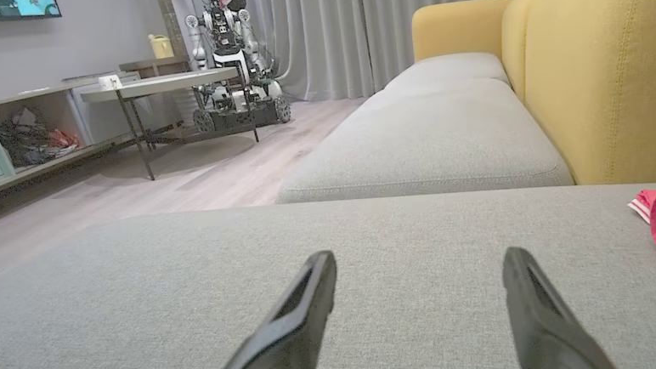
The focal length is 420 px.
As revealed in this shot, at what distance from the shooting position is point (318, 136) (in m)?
2.83

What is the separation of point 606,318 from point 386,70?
398.3cm

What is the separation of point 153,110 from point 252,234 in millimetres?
3450

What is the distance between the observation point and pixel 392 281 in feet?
1.18

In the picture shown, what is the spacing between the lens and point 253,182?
6.856 ft

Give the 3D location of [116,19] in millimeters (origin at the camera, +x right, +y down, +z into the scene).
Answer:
(-1511, -1188, 3505)

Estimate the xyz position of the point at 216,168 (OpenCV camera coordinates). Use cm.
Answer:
(-59.0, -7.7, 245.3)

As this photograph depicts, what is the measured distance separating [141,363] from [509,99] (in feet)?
3.78

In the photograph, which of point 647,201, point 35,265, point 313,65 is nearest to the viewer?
point 647,201

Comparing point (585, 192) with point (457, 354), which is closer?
point (457, 354)

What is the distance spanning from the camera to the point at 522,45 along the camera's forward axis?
1.63 meters

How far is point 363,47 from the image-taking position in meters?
4.06

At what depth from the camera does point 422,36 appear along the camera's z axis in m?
3.00

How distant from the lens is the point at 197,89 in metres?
3.38

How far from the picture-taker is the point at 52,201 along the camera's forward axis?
240.5 centimetres

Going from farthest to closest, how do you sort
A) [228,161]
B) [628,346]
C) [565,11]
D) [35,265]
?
[228,161], [565,11], [35,265], [628,346]

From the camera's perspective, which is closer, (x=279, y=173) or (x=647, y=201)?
(x=647, y=201)

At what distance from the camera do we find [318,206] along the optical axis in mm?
601

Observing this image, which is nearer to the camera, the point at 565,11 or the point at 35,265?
the point at 35,265

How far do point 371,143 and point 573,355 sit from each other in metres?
0.84

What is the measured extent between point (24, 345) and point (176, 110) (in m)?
3.73

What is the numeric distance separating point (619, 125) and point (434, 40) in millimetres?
2581

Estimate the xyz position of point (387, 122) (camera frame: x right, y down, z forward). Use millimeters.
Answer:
(148, -153, 1041)
